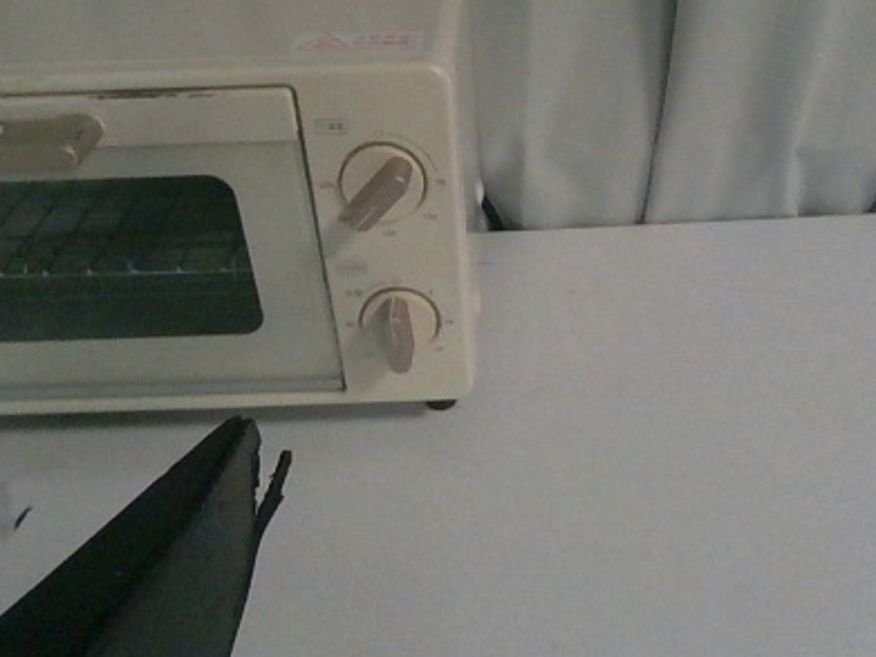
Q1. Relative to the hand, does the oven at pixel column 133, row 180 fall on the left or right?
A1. Left.

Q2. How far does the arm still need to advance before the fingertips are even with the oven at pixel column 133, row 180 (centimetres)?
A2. 26.7 centimetres.

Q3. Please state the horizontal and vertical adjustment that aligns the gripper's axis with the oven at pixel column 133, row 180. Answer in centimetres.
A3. 17.3 centimetres to the left, 10.7 centimetres down.

